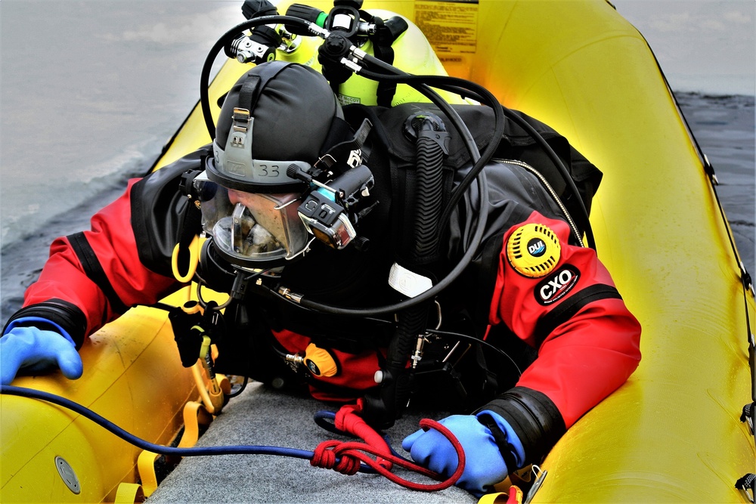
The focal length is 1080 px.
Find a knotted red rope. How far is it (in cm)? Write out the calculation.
Position in the image: (379, 451)
Edge pixels: (317, 445), (464, 468)
Span in pixels = sqrt((464 - 317)**2 + (468 - 445)**2) = 149 px
Physical span ~ 18.0 cm
Distance from the camera = focal length * physical span / span in pixels = 1080 * 18.0 / 149 = 130.5 cm
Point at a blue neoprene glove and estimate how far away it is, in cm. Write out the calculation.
Position in the image: (472, 446)
Edge pixels: (401, 443), (524, 457)
Span in pixels = sqrt((524 - 401)**2 + (457 - 443)**2) = 124 px
Physical span ~ 14.5 cm
Distance from the camera = focal length * physical span / span in pixels = 1080 * 14.5 / 124 = 126.3 cm
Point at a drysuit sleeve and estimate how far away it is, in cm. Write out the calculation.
Position in the image: (561, 336)
Edge pixels: (547, 452), (556, 221)
Span in pixels = sqrt((556 - 547)**2 + (452 - 221)**2) = 231 px
Physical span ~ 28.2 cm
Distance from the camera = focal length * physical span / span in pixels = 1080 * 28.2 / 231 = 131.8 cm
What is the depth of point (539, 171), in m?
1.517
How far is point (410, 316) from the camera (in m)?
1.360
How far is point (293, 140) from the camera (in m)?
1.296
